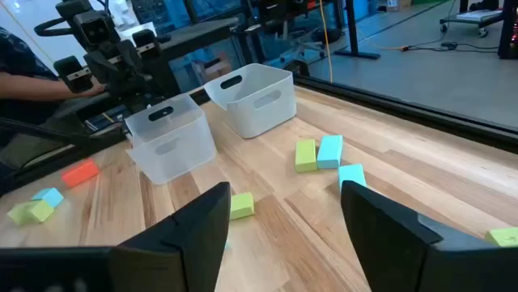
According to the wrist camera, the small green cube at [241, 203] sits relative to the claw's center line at 12.9 centimeters down.
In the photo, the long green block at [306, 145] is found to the right of the gripper.
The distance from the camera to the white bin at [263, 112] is 48.1 centimeters.
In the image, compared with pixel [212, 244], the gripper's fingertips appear higher.
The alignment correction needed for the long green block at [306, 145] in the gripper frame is 5.3 centimeters right and 8.4 centimeters down.
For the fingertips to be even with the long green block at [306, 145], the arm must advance 28.1 centimeters.
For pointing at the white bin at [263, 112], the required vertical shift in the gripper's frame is down.
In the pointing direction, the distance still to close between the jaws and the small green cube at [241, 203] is 19.2 centimeters.
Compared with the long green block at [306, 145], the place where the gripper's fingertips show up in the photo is lower.
